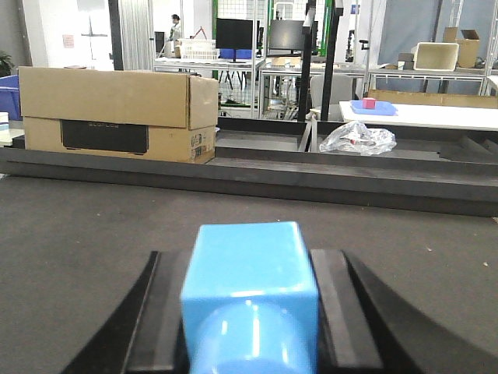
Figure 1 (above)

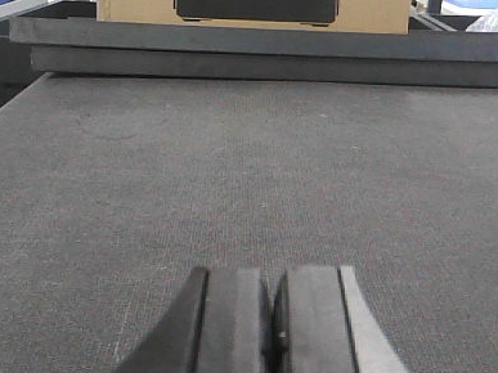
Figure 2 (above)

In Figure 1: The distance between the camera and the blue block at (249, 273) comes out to 0.09 metres.
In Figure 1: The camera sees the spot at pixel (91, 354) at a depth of 0.08 metres.
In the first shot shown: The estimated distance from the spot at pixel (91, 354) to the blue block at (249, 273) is 0.04 metres.
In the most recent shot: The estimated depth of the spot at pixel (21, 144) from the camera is 0.65 metres.
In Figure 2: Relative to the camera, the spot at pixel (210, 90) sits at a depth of 0.85 metres.
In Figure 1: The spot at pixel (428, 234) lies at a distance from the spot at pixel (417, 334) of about 0.79 metres.
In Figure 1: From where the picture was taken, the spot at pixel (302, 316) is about 0.08 metres away.
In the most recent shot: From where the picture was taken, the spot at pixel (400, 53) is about 0.90 metres away.
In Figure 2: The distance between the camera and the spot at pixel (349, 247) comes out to 0.46 metres.
